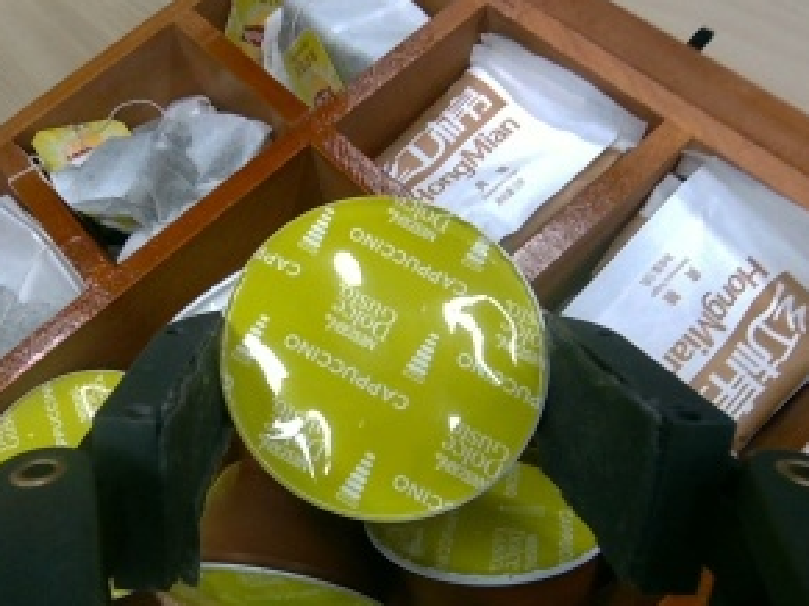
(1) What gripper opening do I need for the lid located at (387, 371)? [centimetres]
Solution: 4.4 cm
